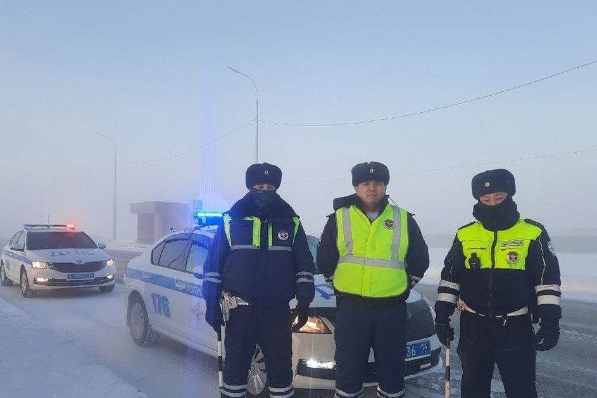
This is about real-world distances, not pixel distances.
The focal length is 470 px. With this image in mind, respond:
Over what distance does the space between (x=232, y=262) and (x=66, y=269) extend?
27.3 feet

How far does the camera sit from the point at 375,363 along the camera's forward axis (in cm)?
365

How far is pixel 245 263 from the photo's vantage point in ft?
11.8

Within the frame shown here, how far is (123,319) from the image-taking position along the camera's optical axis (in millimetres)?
8396

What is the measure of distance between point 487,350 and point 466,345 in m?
0.15

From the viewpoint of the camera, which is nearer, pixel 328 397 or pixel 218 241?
pixel 218 241

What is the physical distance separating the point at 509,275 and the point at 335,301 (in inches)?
61.9

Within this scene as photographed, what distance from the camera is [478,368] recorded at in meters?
3.32

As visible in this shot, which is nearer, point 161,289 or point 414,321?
point 414,321

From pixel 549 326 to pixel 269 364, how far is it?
1.97 metres

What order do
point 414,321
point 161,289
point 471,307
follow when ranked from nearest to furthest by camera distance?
point 471,307
point 414,321
point 161,289

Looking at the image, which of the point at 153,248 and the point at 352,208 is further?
the point at 153,248

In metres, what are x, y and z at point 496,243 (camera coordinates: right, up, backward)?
(1.36, -0.31, -3.27)

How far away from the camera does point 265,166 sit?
3775mm

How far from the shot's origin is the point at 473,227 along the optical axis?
11.3 feet

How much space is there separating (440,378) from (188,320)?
9.81 feet

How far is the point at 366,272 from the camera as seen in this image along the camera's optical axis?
3506mm

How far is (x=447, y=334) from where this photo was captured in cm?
351

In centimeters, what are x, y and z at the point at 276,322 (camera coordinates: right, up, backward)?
(-17, -94, -358)

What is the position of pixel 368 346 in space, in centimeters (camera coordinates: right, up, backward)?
(52, -111, -351)

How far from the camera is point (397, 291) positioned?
3.51 metres

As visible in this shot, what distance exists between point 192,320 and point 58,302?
6041mm

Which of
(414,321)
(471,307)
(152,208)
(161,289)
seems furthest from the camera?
(152,208)
